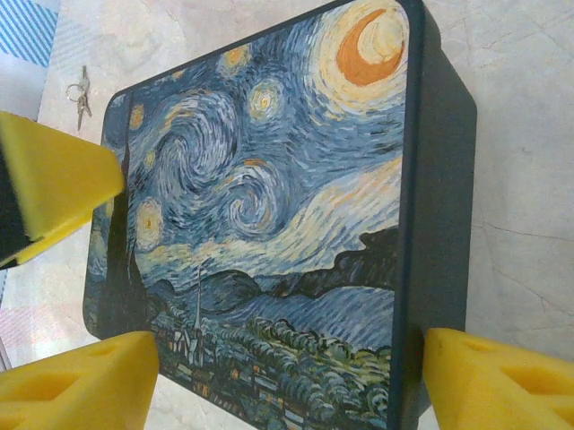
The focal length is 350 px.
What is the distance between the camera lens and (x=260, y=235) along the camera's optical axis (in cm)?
11.1

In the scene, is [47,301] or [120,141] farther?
[47,301]

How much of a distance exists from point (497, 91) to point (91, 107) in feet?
1.343

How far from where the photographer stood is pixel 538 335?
12.3cm

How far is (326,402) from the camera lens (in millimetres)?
91

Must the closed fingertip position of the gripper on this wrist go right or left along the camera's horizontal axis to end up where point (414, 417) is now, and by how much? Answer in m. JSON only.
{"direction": "right", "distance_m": 0.032}

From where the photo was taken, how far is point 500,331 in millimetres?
131

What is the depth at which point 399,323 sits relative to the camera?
8.2cm

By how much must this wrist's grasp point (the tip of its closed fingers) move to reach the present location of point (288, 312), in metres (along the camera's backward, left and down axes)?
(-0.008, 0.000, -0.007)

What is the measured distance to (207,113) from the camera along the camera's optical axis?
13.3 cm

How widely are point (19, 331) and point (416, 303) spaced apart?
0.603 meters

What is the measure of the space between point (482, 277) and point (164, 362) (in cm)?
12.9

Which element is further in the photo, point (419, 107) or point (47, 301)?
point (47, 301)

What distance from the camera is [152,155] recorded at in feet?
0.514

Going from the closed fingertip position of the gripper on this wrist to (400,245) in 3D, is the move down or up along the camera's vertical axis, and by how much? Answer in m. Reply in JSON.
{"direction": "up", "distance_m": 0.028}

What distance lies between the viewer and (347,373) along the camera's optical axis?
0.088 metres

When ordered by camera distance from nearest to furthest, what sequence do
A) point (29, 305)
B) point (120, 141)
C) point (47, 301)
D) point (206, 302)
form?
point (206, 302)
point (120, 141)
point (47, 301)
point (29, 305)

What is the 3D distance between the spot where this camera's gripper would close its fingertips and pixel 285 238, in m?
0.031

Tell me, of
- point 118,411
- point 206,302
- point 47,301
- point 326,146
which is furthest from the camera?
point 47,301

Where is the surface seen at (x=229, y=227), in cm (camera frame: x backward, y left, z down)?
(-12.0, 1.8, 0.4)

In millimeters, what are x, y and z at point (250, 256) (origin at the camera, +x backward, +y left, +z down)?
(-113, 10, 13)

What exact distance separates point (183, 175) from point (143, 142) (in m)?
0.038

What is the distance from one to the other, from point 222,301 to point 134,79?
298 mm

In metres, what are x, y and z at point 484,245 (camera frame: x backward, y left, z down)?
(-0.137, -0.079, 0.012)

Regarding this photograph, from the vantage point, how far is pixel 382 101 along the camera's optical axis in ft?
0.289

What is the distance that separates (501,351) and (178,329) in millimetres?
105

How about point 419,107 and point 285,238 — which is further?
point 285,238
